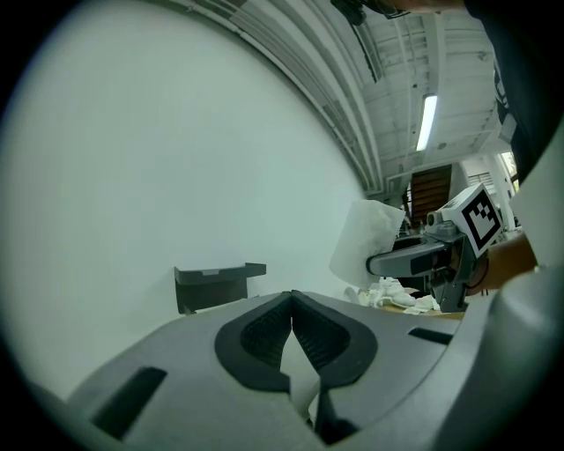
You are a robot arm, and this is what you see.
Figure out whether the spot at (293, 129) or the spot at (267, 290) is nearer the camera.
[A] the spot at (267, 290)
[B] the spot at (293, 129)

A

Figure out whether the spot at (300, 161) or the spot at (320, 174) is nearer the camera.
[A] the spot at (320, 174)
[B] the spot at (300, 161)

B

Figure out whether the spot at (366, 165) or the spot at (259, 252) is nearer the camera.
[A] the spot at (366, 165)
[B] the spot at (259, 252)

B

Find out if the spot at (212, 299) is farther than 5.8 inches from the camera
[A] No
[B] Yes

B

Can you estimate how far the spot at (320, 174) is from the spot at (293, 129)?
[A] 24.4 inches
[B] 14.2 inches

B

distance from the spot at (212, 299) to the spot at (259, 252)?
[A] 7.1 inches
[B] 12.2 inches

A

